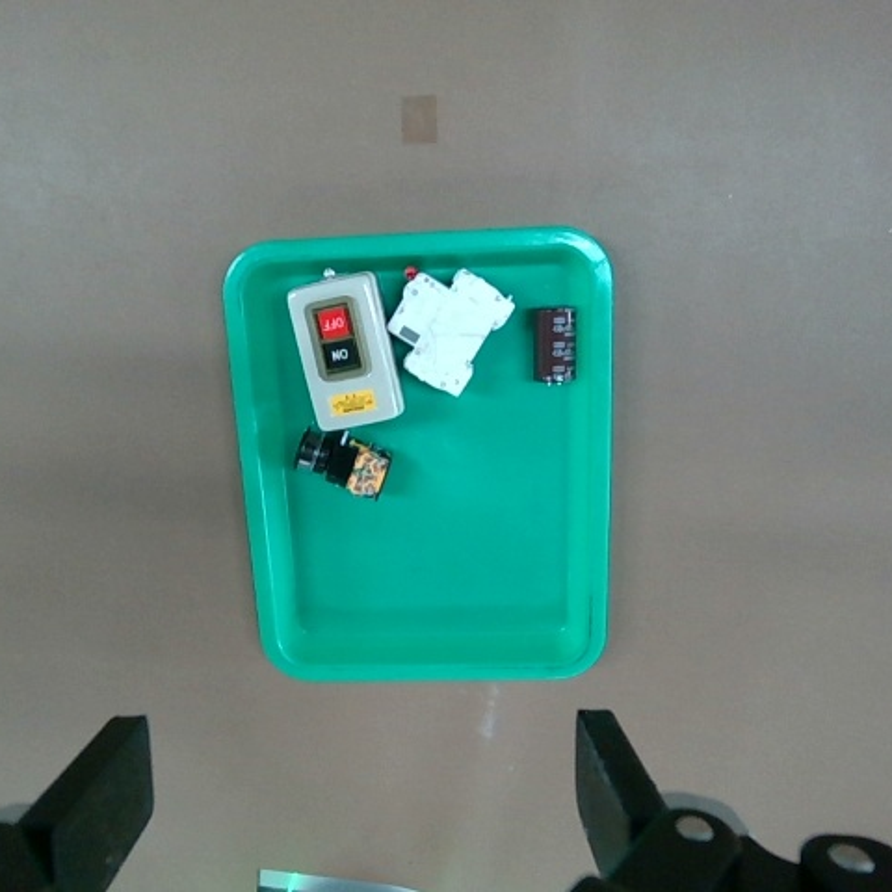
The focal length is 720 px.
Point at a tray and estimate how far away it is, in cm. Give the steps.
Pixel: (471, 575)
Endpoints: (417, 235), (417, 679)
Apparent size = 679 - 235 = 444 px
True size: about 33.0 cm
Distance = focal length * true size / apparent size = 720 * 33.0 / 444 = 53.5 cm
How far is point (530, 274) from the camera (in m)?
0.50
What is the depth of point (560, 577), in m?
0.55
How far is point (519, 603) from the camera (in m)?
0.56
